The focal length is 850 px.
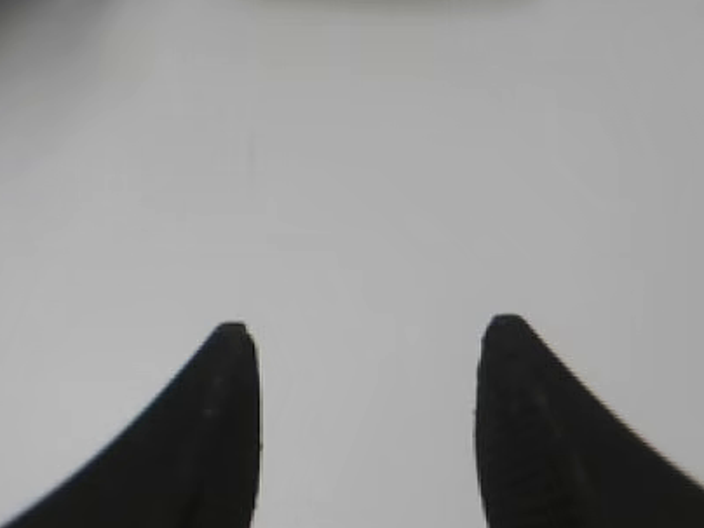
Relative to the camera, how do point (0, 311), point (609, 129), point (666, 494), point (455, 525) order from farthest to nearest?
1. point (609, 129)
2. point (0, 311)
3. point (455, 525)
4. point (666, 494)

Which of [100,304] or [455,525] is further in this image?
[100,304]

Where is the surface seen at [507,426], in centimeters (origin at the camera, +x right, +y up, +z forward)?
(1.9, -1.9, 10.3)

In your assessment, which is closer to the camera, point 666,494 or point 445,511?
point 666,494

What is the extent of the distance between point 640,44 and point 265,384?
28.3 cm

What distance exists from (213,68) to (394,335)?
7.59 inches

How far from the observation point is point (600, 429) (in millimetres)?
89

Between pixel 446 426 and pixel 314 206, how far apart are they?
12.5cm

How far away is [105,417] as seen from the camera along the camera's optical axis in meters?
0.353

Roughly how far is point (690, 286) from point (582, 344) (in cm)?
6.0

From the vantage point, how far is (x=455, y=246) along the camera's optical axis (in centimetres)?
39.4

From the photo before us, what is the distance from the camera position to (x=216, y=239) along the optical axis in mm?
400

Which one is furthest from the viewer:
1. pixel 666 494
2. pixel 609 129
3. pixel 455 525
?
pixel 609 129

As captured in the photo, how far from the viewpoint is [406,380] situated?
1.172 ft

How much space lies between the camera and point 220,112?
446 millimetres

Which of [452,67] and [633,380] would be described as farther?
[452,67]

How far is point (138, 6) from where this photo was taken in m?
0.496

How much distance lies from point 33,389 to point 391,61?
0.805 ft

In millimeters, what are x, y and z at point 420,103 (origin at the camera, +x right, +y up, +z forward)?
(36, 85, 446)

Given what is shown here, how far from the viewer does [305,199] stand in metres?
0.412

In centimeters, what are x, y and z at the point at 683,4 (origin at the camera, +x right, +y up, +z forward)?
(19.3, 15.1, 48.6)

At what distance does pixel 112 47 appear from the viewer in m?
0.476

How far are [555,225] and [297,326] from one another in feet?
0.427
